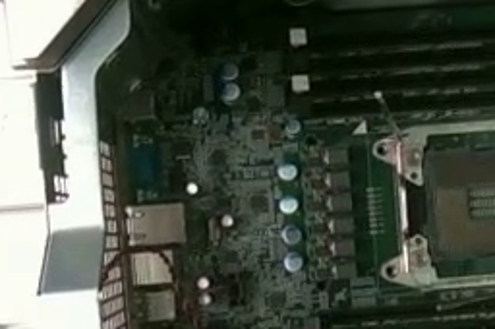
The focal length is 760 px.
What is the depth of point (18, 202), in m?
0.37
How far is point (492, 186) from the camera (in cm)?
35.0
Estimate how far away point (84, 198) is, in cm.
21.6
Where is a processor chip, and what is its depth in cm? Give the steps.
Location: (490, 194)
Endpoints: (485, 150), (493, 256)
Size in pixels = √((493 - 485)² + (256 - 150)²) = 106 px
Actual size ≈ 4.9 cm
Depth = focal length · actual size / size in pixels = 760 · 4.9 / 106 = 35.1 cm
